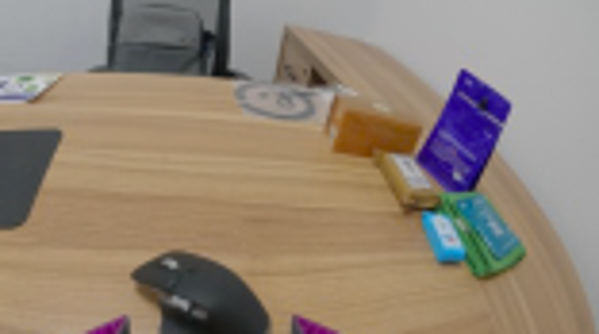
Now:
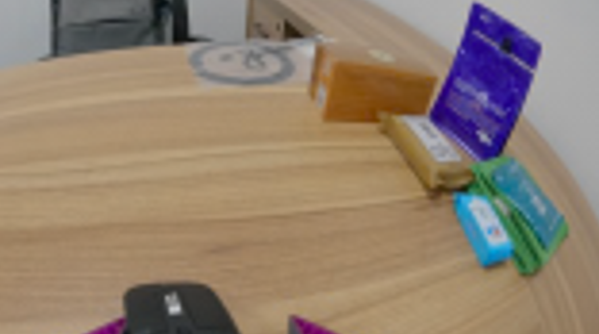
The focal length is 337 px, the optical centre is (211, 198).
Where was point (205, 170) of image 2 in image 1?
[247, 173]
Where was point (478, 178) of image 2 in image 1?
[443, 203]
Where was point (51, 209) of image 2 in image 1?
[138, 182]
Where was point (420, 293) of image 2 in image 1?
[387, 268]
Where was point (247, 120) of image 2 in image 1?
[277, 145]
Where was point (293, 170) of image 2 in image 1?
[307, 181]
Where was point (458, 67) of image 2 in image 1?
[444, 119]
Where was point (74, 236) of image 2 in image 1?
[157, 201]
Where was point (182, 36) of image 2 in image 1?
[222, 68]
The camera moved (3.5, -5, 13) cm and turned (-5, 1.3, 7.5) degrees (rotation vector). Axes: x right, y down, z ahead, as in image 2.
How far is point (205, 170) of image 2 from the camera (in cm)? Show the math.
Same point in image 1: (247, 173)
Lens distortion: small
With the camera's turn undone = (247, 173) rotated by (5, -1.3, -7.5) degrees = (234, 139)
Shift in y = 139 − 170 = -31 px
Pixels from centre = 139 − 198 = -59 px
Depth = (focal length × move down − pixels from centre × move ahead) ÷ shift = (337 × (-5) − (-59) × 13) ÷ (-31) = (-1685 − (-767)) ÷ (-31) = -918 ÷ (-31) = 29.6 cm
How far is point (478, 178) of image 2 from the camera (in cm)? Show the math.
Same point in image 1: (443, 203)
Lens distortion: too large to triangulate
Estimated depth ≈ 27.9 cm
